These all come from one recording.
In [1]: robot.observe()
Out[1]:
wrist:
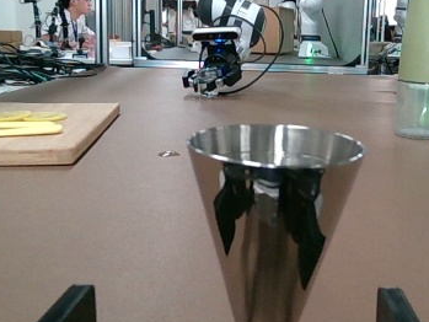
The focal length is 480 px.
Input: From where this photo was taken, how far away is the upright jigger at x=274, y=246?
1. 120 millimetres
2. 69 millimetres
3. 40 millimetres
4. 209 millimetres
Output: 1. 120 millimetres
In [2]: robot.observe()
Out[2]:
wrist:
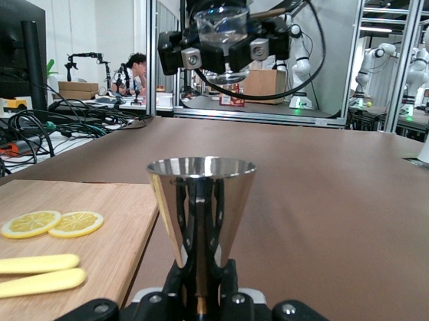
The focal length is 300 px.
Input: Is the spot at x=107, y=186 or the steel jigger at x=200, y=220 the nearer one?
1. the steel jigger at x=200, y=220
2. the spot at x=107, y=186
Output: 1. the steel jigger at x=200, y=220
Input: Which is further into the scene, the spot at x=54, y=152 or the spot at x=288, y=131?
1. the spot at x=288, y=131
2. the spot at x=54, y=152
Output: 1. the spot at x=288, y=131
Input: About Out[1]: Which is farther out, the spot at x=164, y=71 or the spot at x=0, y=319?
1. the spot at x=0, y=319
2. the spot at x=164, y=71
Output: 2. the spot at x=164, y=71
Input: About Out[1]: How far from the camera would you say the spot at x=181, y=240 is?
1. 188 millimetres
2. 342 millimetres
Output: 2. 342 millimetres
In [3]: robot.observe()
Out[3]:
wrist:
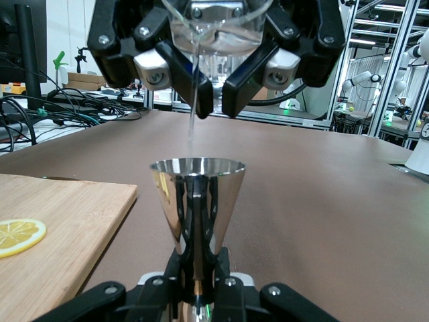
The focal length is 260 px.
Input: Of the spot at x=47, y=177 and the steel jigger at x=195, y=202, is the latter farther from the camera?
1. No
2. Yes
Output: 1. No
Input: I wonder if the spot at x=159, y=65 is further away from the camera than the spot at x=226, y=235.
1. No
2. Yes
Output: 1. No
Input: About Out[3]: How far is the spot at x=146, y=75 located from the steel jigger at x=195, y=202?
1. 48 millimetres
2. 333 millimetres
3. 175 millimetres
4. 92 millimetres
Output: 4. 92 millimetres
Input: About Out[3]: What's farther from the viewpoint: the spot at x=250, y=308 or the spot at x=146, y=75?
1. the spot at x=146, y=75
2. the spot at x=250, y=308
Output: 1. the spot at x=146, y=75
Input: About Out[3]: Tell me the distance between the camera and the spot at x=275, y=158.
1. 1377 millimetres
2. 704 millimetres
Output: 2. 704 millimetres
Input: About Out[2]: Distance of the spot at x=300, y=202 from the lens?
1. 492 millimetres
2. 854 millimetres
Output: 1. 492 millimetres
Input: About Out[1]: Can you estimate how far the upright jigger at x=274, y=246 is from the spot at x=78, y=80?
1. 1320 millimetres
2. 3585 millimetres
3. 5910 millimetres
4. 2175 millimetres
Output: 1. 1320 millimetres
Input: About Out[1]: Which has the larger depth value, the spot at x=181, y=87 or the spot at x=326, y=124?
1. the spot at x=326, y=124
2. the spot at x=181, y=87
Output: 2. the spot at x=181, y=87
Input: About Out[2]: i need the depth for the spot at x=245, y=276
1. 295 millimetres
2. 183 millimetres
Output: 1. 295 millimetres
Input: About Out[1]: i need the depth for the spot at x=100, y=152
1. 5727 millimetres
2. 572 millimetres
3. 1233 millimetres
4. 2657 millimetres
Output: 2. 572 millimetres
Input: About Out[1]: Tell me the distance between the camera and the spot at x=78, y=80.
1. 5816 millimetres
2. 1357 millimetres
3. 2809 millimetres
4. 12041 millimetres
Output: 2. 1357 millimetres
